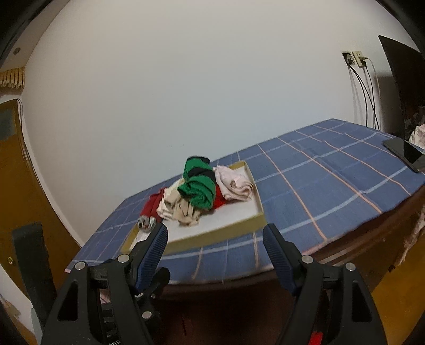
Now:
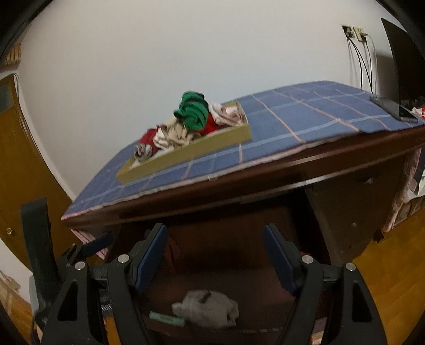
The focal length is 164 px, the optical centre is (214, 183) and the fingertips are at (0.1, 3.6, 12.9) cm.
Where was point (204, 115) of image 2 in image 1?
[212, 191]
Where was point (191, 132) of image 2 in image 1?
[198, 209]
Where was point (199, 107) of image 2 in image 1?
[206, 184]
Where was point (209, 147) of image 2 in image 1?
[220, 236]
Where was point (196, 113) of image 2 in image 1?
[203, 191]
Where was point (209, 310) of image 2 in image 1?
out of view
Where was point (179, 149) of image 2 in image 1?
[187, 235]
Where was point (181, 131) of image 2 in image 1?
[186, 207]
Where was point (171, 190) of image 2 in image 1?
[183, 285]
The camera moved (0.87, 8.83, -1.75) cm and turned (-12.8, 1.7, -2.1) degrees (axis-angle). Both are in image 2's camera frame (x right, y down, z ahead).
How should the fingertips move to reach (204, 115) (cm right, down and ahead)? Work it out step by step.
In image 1: (212, 191)
Lens distortion: too large to triangulate
Depth ~ 32.0 cm
Right of the camera ~ -1.9 cm
Down from the camera ~ -14.2 cm
Offset = (right, down, depth) - fingertips = (-1.9, -14.2, 32.0) - (0.1, 3.6, 12.9) = (-2.0, -17.8, 19.1) cm
Between the fingers? no
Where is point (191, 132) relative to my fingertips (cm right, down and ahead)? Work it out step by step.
In image 1: (198, 209)
Lens distortion: too large to triangulate
Depth ~ 34.4 cm
Right of the camera ~ -4.9 cm
Down from the camera ~ -11.1 cm
Offset = (right, down, depth) - fingertips = (-4.9, -11.1, 34.4) - (0.1, 3.6, 12.9) = (-5.0, -14.7, 21.5) cm
Between the fingers? no
